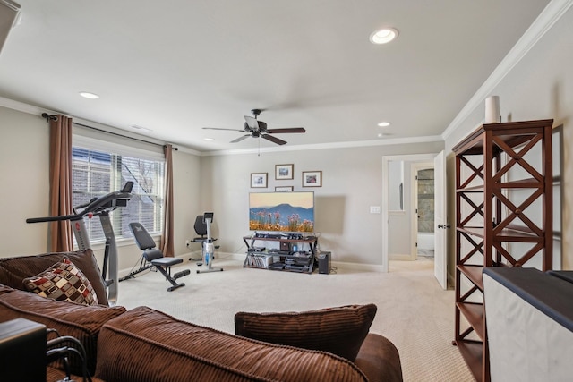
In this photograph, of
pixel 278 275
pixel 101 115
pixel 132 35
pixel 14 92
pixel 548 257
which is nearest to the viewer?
pixel 548 257

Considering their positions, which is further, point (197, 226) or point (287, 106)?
point (197, 226)

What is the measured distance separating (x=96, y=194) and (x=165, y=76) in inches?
104

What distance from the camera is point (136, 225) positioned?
13.3 ft

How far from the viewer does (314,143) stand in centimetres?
518

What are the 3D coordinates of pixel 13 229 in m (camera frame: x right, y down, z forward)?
(-3.13, 0.44, 3.05)

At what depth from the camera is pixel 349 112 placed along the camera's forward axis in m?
3.34

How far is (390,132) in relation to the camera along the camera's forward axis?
4316mm

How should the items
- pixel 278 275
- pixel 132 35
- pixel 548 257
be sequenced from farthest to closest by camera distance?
pixel 278 275, pixel 132 35, pixel 548 257

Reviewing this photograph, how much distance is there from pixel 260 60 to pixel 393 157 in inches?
135

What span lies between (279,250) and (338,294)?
5.95ft

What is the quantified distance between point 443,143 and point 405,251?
2426 mm

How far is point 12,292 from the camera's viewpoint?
1179mm

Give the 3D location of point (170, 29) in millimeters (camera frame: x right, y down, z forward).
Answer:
(-759, -1055, 1744)

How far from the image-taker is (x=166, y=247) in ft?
16.7

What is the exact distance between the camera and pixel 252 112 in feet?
10.8

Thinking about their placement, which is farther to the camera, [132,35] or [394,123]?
[394,123]

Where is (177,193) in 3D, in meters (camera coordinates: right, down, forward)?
(-2.25, 0.06, 5.52)

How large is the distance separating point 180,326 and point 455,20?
2.15 meters

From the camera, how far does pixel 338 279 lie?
4301 mm

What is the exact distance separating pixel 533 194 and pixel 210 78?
2.53 m

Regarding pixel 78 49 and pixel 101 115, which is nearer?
pixel 78 49

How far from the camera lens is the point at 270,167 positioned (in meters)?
5.61
